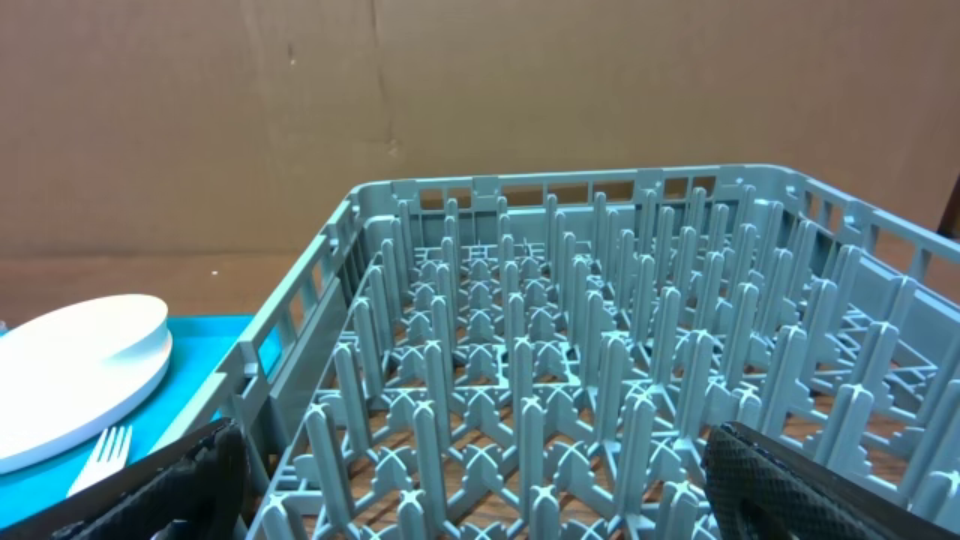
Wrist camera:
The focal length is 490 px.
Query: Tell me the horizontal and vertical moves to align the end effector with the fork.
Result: Left 249 mm; down 179 mm
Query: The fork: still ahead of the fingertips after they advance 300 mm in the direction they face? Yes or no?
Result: No
